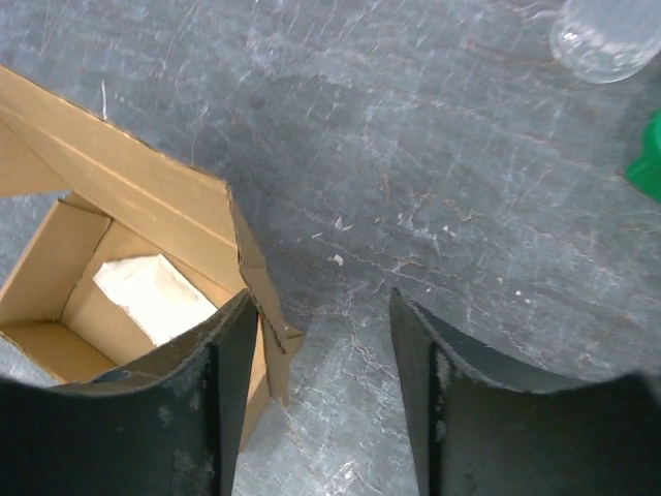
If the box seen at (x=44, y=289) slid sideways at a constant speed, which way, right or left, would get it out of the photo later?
Right.

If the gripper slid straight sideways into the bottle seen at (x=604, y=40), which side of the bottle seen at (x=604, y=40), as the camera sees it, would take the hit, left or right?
Left.

